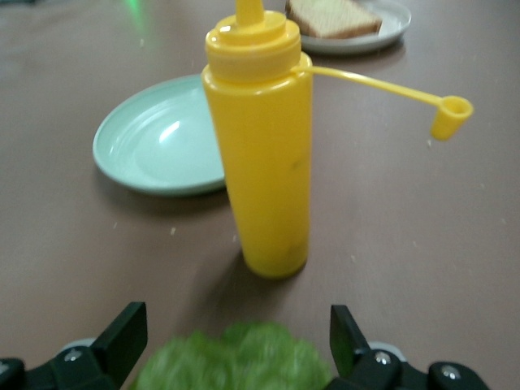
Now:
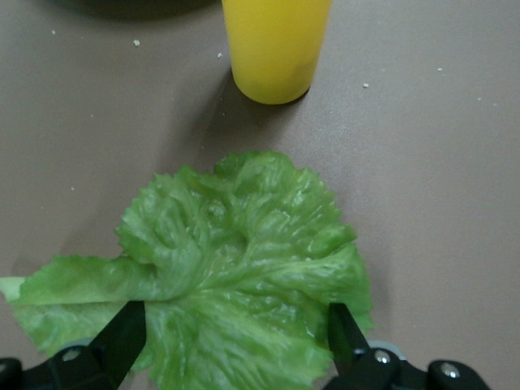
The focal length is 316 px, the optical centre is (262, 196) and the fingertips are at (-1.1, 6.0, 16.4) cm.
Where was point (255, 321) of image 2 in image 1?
out of view
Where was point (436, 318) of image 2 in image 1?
out of view
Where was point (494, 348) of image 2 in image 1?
out of view
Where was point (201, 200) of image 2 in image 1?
[207, 364]
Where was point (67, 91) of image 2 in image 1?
[114, 268]
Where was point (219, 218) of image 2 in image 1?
[221, 383]
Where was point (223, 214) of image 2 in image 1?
[224, 379]
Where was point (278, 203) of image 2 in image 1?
[275, 371]
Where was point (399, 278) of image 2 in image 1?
out of view
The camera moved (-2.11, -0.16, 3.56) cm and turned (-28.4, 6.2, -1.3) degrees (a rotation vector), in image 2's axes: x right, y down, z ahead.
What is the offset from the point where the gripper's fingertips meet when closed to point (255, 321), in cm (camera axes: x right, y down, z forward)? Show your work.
Same point in image 1: out of view, so can't triangulate
Depth: about 13.0 cm
Right of the camera = (x - centre x) * depth / focal length = (255 - 262) * 13.0 / 316 = -0.3 cm
Down from the camera = (y - centre y) * depth / focal length = (321 - 196) * 13.0 / 316 = 5.1 cm
Offset = (right, down, depth) - fingertips = (-0.3, 5.1, 13.0) - (-1.1, 6.0, 16.4) = (0.8, -0.9, -3.4) cm
Between the fingers? maybe
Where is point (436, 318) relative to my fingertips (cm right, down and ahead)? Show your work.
Same point in image 1: out of view, so can't triangulate
Depth: about 15.0 cm
Right of the camera: about 8.4 cm
Down from the camera: about 5.9 cm
Offset = (right, down, depth) - fingertips = (8.4, 5.9, 15.0) - (-1.1, 6.0, 16.4) = (9.5, -0.1, -1.4) cm
Between the fingers? no
